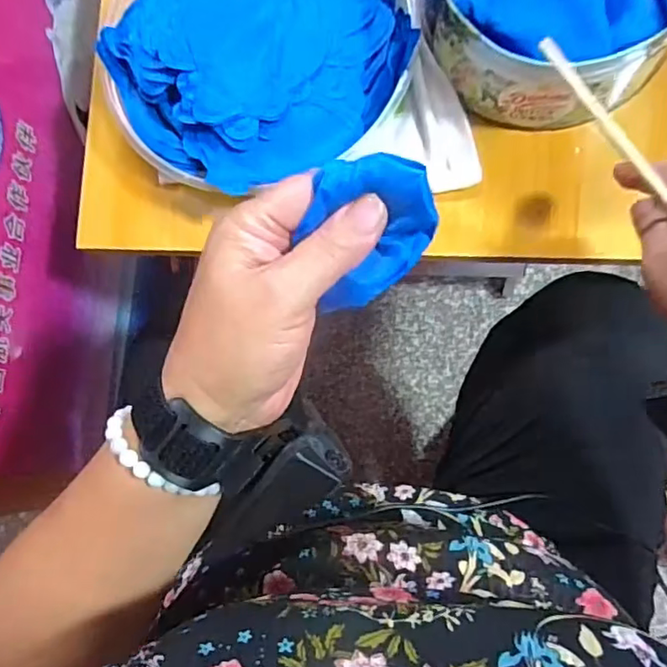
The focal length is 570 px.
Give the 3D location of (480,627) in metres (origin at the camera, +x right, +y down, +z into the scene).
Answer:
(0.060, 0.119, 0.216)

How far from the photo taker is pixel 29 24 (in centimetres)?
57.0

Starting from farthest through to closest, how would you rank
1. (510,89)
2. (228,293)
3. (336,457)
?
(510,89)
(336,457)
(228,293)

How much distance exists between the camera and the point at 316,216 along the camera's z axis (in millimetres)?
248

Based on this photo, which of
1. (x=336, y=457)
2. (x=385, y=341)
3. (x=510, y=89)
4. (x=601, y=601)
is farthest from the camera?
(x=385, y=341)

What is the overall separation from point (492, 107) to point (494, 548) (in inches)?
12.20

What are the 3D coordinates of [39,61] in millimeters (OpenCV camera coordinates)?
(-284, -255, 578)

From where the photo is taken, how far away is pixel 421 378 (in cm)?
90.5

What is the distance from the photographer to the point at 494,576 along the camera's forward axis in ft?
0.953

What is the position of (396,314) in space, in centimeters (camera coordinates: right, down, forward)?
(10.0, -2.4, 92.6)

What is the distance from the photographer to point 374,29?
46.1 centimetres

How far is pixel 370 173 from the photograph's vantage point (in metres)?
0.242

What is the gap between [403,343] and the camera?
917 millimetres

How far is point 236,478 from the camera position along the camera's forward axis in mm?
267

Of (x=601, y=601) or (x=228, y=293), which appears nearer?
(x=228, y=293)

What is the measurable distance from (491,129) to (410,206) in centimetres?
24.5

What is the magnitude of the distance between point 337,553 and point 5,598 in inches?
6.68

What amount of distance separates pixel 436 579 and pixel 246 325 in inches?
6.87

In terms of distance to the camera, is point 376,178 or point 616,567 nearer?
point 376,178

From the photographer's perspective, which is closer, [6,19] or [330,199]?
[330,199]

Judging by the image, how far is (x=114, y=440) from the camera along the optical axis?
0.244 meters

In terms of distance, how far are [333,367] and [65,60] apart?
0.532 m

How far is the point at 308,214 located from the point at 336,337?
678 millimetres
